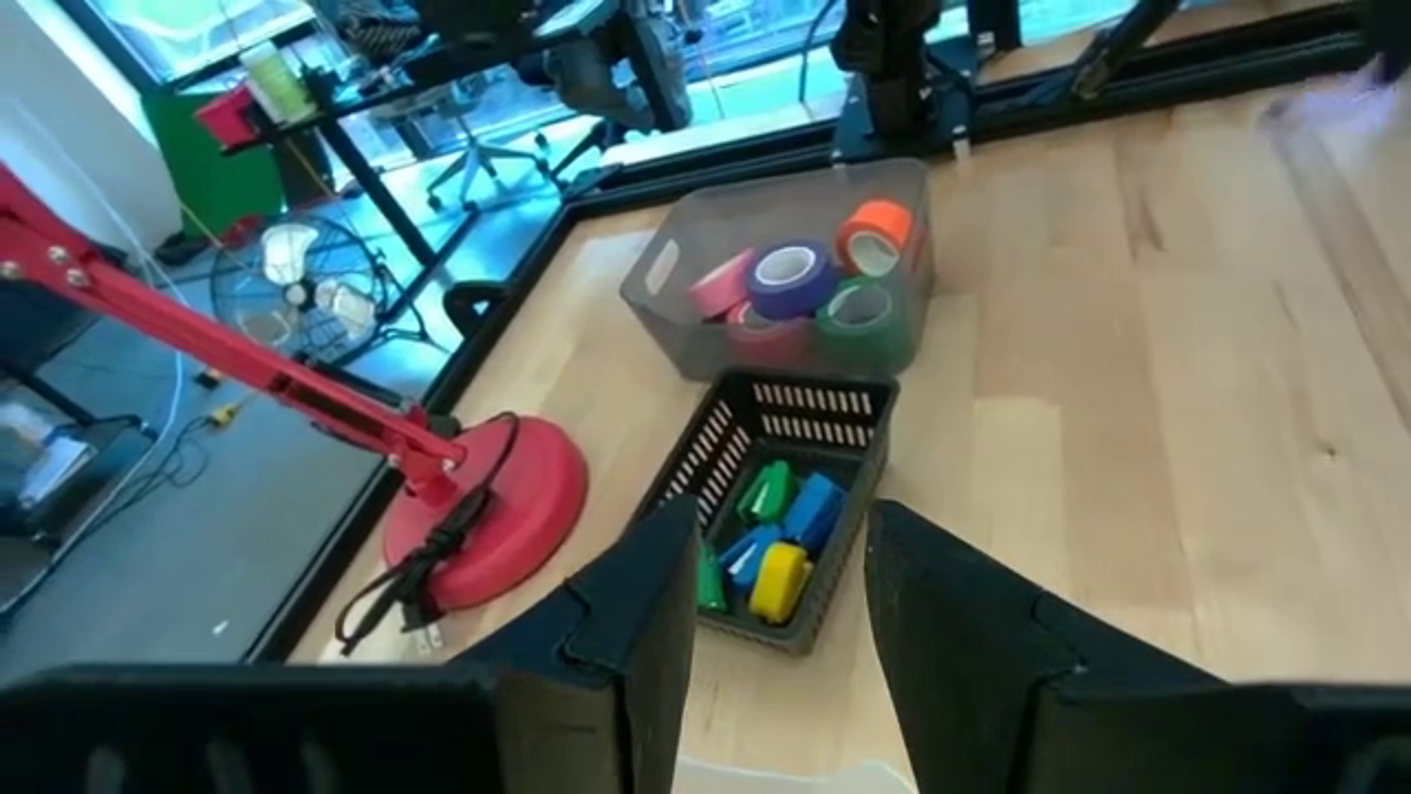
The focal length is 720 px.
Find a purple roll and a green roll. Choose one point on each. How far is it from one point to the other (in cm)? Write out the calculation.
Purple roll: pixel (790, 283), depth ≈ 48.0 cm
Green roll: pixel (865, 329), depth ≈ 45.2 cm
Offset across the image ≈ 5.6 cm
Depth offset = 48.0 - 45.2 = 2.8 cm
Straight-line distance = √(offset across the image² + depth offset²) = √(5.6² + 2.8²) = 6.3 cm
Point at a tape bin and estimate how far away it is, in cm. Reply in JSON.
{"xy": [757, 212], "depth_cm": 56.3}
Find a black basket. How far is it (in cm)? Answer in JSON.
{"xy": [805, 420], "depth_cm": 42.7}
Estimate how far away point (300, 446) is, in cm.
250.1
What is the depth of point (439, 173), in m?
3.558
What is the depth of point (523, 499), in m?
0.463
